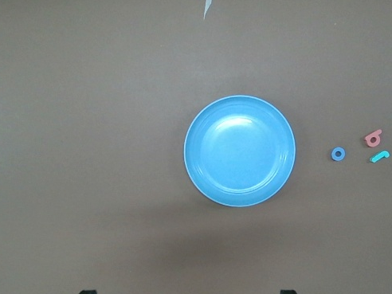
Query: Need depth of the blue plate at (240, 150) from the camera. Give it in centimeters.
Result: About 56.6 centimeters.
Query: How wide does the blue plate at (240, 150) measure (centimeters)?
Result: About 19.8 centimeters.
